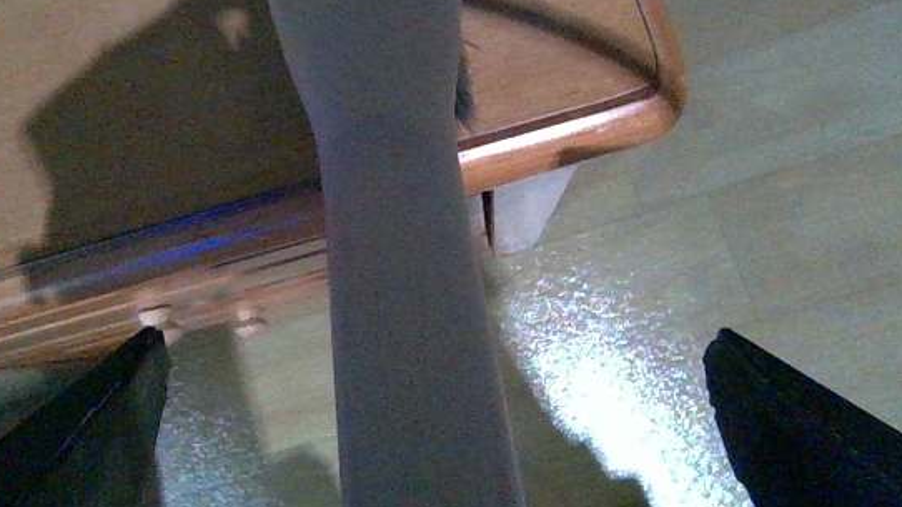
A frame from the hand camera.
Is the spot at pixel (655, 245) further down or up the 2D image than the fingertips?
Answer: Up
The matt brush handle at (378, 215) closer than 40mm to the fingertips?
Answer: Yes
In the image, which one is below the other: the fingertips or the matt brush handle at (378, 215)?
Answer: The fingertips
